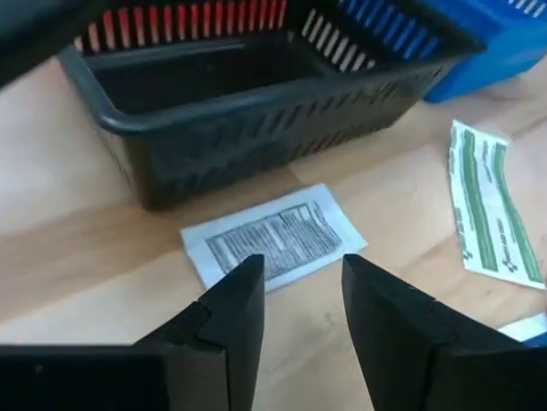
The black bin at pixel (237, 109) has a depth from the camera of 8.8 cm.
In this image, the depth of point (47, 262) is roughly 10.6 cm.
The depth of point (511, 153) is 20.9 cm.
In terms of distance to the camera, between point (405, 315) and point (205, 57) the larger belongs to point (205, 57).
